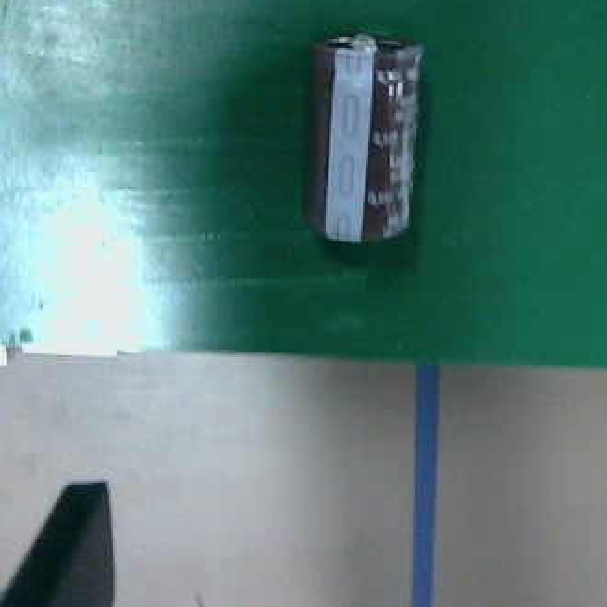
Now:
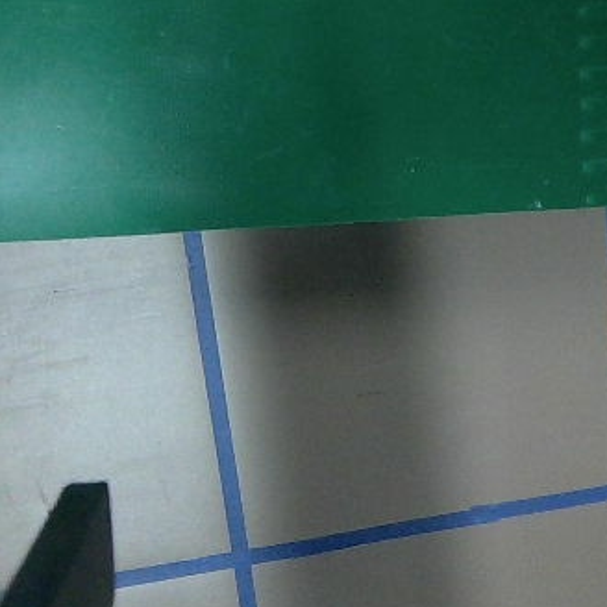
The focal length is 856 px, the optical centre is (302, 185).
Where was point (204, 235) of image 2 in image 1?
hidden
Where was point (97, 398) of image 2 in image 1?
[270, 479]
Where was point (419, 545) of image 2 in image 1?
out of view
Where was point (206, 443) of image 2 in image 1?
[398, 540]
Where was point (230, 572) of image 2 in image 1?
out of view
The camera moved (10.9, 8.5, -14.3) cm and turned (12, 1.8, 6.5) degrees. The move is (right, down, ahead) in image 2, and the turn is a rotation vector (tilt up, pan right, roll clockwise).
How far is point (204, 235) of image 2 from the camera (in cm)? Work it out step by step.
Match in image 1: hidden, so can't triangulate
Depth ~ 47.7 cm
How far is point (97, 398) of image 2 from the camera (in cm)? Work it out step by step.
Match in image 1: (270, 479)
Lens distortion: small
With the camera's turn undone = (270, 479) rotated by (-12, -1.8, -6.5) degrees = (286, 702)
Disparity in y = 702 - 398 = 304 px
Pixels from centre = 702 - 185 = 517 px
Depth = (focal length * move down - pixels from centre * move ahead) / disparity = (856 * 8.5 - 517 * (-14.3)) / 304 = (7276 - (-7393.1)) / 304 = 14669.1 / 304 = 48.3 cm
